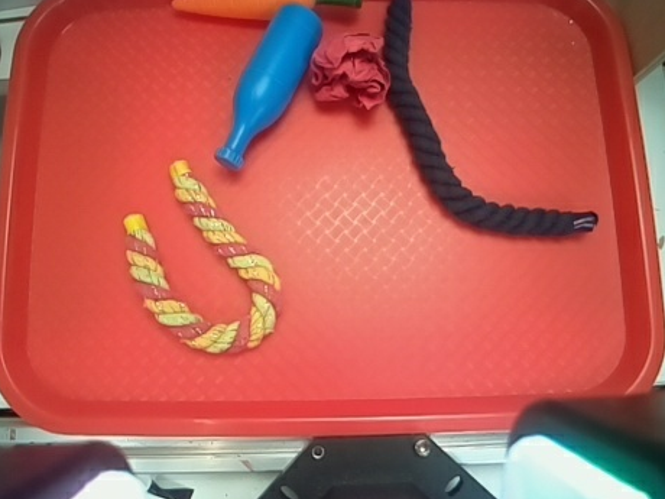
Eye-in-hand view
Q1. The blue plastic bottle toy at <269, 84> is less than 5.6 inches from camera, true?
A1. nope

Q2. Quick one: depth of the big bright-red plastic tray at <327, 344> (inches)?
A2. 11.0 inches

Q3. Could you estimate how far the small dark-red wrinkled paper wad at <350, 73> is from the camera (inches)?
A3. 11.1 inches

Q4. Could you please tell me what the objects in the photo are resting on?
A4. A red tray

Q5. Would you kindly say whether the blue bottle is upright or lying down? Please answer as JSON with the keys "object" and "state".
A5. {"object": "blue bottle", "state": "lying down"}

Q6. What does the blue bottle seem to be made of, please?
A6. Smooth plastic

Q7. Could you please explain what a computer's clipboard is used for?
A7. It temporarily holds copied or cut content so that it can be pasted elsewhere.

Q8. I'd like to know which is nearer the camera: point <447, 62> or point <318, 420>.
A8. point <318, 420>

